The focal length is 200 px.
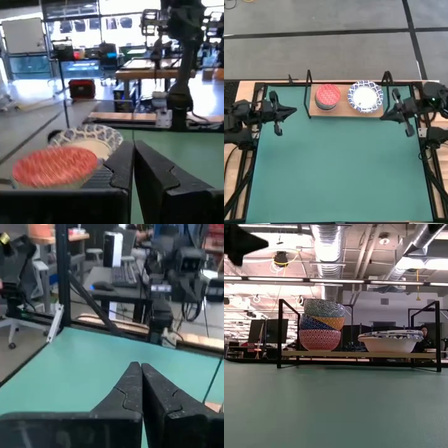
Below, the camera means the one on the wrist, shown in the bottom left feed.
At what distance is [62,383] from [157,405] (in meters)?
0.542

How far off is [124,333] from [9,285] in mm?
526

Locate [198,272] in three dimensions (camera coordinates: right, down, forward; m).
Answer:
(0.211, -0.153, 0.477)

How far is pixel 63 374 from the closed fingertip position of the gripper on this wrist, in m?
0.532

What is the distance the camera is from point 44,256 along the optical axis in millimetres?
2721

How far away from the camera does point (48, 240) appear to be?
94.59 inches

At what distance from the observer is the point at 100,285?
1246 mm

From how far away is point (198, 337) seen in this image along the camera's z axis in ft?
2.726

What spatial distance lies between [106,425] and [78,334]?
79.3 cm

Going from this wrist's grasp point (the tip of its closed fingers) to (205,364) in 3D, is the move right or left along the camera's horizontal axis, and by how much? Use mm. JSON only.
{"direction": "right", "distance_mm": 317}

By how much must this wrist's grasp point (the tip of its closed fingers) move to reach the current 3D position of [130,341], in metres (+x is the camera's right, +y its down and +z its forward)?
(0.059, 0.002, 0.691)

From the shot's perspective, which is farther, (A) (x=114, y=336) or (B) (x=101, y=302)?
(B) (x=101, y=302)

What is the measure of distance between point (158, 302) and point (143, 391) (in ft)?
2.260

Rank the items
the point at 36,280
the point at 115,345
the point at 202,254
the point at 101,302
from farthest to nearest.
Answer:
the point at 36,280
the point at 101,302
the point at 115,345
the point at 202,254

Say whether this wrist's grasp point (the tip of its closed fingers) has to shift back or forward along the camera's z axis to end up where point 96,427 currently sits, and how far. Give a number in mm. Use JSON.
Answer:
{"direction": "back", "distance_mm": 74}

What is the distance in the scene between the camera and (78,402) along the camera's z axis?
516 millimetres

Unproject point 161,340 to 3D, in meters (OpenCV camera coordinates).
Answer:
(0.191, 0.018, 0.766)

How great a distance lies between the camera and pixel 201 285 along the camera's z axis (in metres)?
0.475

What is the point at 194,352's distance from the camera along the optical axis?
76.5cm

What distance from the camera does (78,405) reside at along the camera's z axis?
1.674ft

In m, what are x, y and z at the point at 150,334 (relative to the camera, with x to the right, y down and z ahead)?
(0.148, -0.006, 0.771)

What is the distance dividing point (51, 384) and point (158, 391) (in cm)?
54.2

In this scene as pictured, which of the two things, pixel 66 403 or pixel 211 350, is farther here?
pixel 211 350

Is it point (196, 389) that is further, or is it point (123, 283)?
point (123, 283)

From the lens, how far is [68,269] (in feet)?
2.378

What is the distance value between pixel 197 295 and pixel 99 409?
48.4 cm

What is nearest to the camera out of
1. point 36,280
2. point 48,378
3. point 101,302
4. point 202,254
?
point 202,254
